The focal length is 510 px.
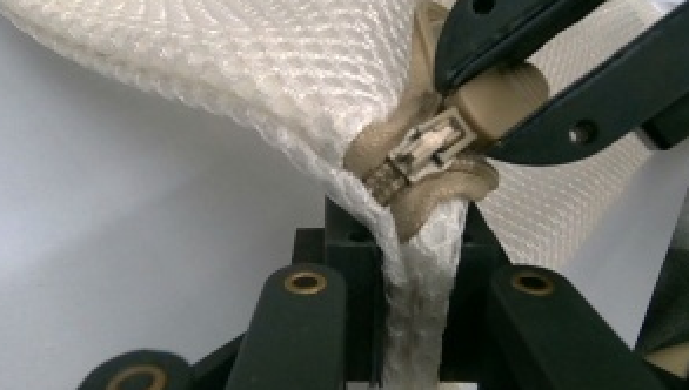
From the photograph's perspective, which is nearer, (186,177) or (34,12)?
(34,12)

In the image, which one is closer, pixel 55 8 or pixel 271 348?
pixel 271 348

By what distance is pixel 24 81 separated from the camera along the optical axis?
0.107 metres

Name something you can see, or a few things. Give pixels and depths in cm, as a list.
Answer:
- metal slider (426,144): 6.3 cm

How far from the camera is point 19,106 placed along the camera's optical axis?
0.104 m

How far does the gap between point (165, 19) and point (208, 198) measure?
4.6cm

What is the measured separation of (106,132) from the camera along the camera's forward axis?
11.1 centimetres

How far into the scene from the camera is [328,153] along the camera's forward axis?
6.4cm

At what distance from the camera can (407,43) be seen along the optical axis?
2.93 inches

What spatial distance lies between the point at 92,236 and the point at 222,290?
0.028 metres

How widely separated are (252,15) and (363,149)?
3.2 centimetres

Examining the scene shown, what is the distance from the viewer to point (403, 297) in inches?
2.64

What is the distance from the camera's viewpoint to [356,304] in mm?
68

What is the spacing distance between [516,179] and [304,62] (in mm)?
103

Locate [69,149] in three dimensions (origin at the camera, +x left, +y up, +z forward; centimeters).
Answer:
(5.8, 1.0, 10.5)

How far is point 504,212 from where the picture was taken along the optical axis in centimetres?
14.4

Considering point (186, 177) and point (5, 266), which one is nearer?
point (5, 266)

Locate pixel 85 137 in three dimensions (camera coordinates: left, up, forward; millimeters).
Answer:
(56, 12, 108)
